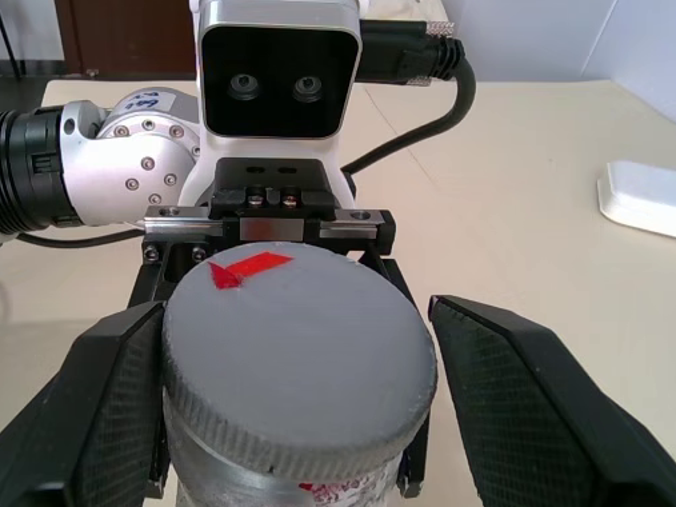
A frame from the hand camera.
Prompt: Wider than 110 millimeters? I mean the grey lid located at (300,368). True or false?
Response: False.

